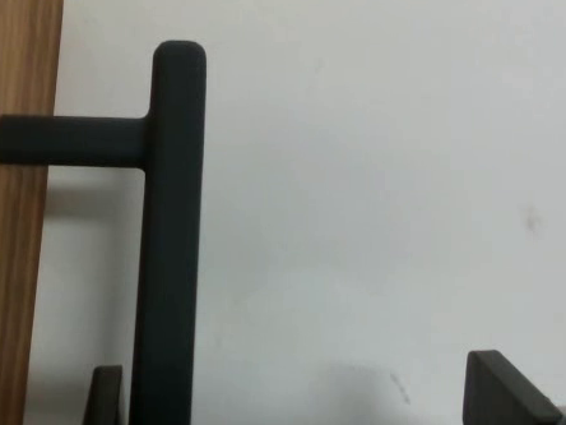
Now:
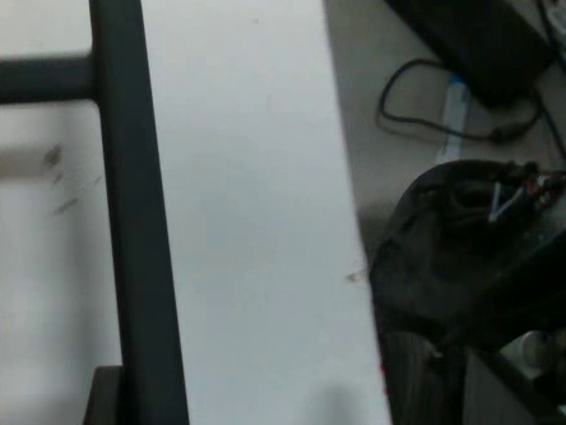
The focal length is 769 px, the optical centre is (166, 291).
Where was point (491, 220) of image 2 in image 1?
out of view
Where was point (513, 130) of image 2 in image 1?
out of view
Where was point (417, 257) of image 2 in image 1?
out of view
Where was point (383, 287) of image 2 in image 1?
out of view
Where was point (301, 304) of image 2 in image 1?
out of view
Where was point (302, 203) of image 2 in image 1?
out of view
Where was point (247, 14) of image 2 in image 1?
out of view
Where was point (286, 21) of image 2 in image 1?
out of view
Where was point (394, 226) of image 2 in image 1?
out of view
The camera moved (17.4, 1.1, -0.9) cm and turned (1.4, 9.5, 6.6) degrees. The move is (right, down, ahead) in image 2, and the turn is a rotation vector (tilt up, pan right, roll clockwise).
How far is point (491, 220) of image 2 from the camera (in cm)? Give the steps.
In image 1: out of view, so can't triangulate
Estimated depth ≈ 70.5 cm
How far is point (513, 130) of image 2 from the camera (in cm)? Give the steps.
In image 1: out of view, so can't triangulate
Estimated depth ≈ 93.9 cm
